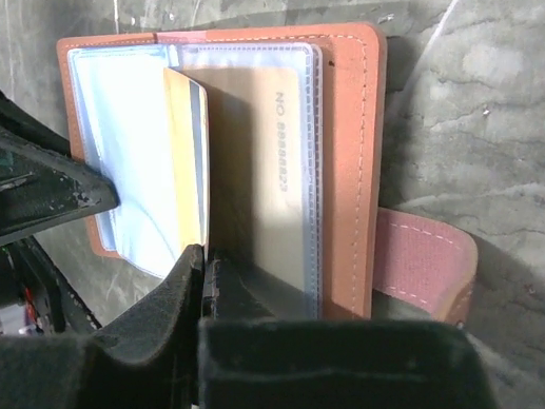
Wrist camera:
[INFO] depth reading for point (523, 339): 9.6 centimeters
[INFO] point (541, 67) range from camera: 8.2 centimeters
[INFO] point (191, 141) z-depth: 13.8 centimeters
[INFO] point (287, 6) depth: 11.8 centimeters
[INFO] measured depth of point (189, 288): 10.5 centimeters
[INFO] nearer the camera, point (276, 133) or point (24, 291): Point (276, 133)
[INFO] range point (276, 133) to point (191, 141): 3.4 centimeters
